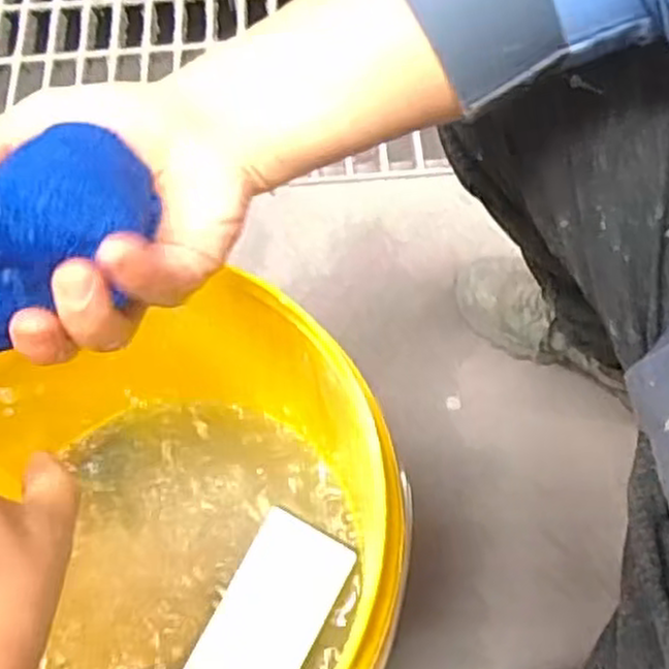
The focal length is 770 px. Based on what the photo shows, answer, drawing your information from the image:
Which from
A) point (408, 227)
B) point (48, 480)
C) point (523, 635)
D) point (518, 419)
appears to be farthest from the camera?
point (408, 227)

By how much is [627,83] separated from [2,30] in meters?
0.913

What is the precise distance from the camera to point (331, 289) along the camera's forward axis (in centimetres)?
80.6

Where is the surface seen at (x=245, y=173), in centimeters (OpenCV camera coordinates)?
(-3.8, -6.9, 32.9)

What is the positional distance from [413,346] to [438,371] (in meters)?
0.036

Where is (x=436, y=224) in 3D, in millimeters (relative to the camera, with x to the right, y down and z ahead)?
(111, -120, 835)

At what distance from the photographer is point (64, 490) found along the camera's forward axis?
30.3 centimetres

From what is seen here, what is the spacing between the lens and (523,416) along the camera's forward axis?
29.91 inches

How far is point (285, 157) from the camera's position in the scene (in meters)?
0.332

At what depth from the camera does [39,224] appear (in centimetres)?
26.8

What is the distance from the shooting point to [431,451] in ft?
2.447

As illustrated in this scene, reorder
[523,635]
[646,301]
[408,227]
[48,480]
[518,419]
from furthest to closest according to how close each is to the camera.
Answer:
[408,227], [518,419], [523,635], [646,301], [48,480]

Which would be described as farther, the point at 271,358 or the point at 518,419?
the point at 518,419

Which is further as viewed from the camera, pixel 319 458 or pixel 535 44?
pixel 319 458

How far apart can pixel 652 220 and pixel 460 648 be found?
414mm

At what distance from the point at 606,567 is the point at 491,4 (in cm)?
53.8

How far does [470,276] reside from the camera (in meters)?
0.776

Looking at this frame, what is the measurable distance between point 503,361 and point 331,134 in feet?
1.613

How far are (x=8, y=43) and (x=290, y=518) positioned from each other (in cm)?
81.2

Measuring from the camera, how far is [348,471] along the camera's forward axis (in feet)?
1.956

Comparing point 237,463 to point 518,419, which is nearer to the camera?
point 237,463

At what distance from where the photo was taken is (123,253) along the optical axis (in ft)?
0.864

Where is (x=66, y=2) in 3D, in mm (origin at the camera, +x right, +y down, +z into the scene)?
(-360, -448, 1030)
